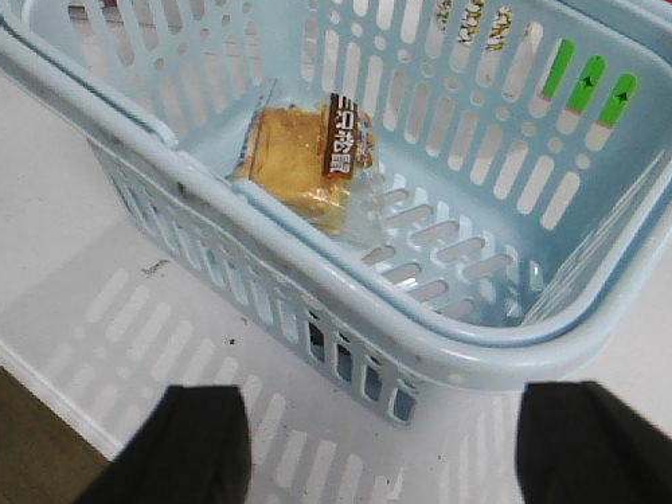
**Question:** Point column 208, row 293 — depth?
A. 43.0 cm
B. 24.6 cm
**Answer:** A. 43.0 cm

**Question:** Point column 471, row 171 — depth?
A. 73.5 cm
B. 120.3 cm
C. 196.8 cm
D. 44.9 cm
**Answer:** D. 44.9 cm

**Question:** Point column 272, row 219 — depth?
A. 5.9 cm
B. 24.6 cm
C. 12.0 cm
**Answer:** B. 24.6 cm

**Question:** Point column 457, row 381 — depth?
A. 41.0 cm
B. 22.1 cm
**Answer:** B. 22.1 cm

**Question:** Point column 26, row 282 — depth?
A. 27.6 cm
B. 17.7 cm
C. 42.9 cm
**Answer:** C. 42.9 cm

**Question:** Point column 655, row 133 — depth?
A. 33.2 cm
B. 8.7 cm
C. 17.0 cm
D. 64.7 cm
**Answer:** A. 33.2 cm

